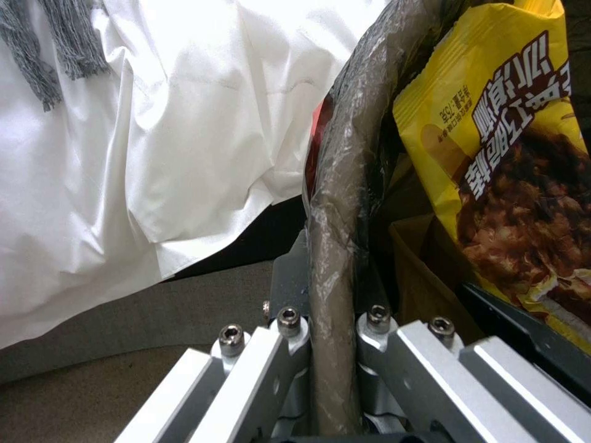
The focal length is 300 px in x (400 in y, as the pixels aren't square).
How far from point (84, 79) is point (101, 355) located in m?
0.453

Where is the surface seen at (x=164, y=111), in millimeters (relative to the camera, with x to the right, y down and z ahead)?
(-111, -72, 254)

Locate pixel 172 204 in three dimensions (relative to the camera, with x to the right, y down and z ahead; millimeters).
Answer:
(-112, -13, 273)

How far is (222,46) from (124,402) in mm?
507

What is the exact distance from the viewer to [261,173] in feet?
0.980

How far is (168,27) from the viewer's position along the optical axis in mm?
257

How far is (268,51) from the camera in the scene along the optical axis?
26.8 cm

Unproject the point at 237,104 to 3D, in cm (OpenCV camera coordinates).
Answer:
(-5.2, -8.1, 27.1)

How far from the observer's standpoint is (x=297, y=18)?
0.264m

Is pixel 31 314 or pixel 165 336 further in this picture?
pixel 165 336

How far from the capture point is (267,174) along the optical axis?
303 millimetres

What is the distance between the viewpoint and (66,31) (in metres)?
0.268

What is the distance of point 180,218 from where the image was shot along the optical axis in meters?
0.278

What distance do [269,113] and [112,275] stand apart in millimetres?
234

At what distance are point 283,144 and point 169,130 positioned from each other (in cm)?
10.3

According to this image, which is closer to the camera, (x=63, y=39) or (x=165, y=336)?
(x=63, y=39)

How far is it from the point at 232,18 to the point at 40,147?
0.216m

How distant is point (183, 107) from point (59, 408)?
535mm

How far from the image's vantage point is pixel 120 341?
565 mm

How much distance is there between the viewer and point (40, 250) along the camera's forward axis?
1.023 ft

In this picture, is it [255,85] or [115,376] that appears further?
[115,376]
